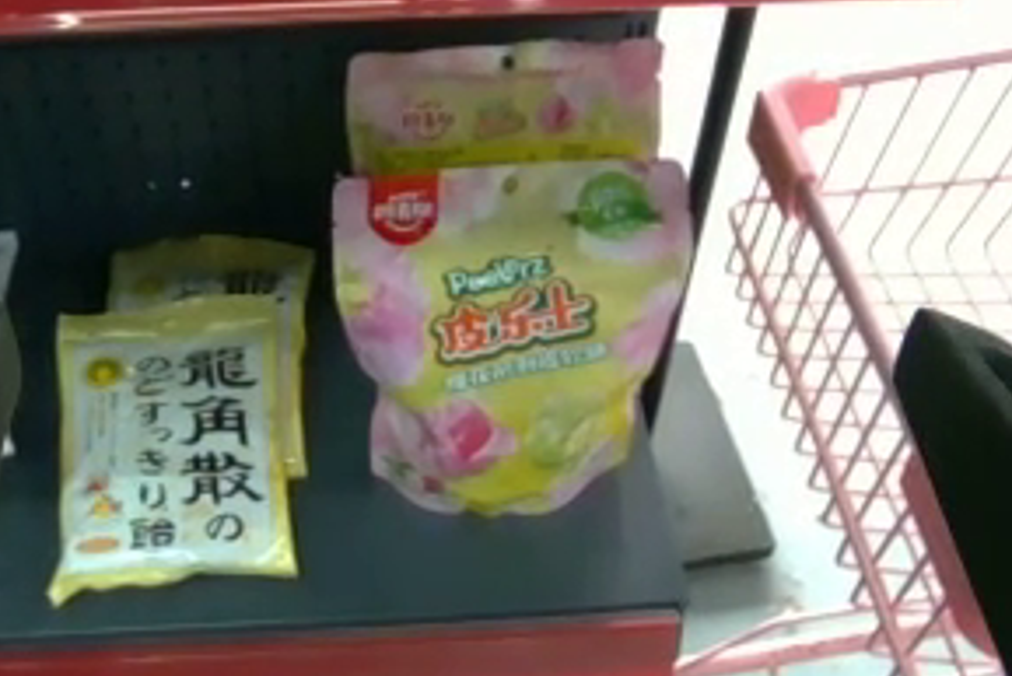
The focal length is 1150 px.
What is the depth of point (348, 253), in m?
0.54
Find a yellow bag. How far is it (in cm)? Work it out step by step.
Pixel: (169, 369)
Edges: (60, 455), (277, 443)
Apparent size = √((277 - 60)² + (455 - 443)²) = 217 px
Physical size ≈ 12.2 cm
Depth = focal length × physical size / apparent size = 1150 × 12.2 / 217 = 64.7 cm
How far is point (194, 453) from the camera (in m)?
0.64
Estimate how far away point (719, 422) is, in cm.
133.1
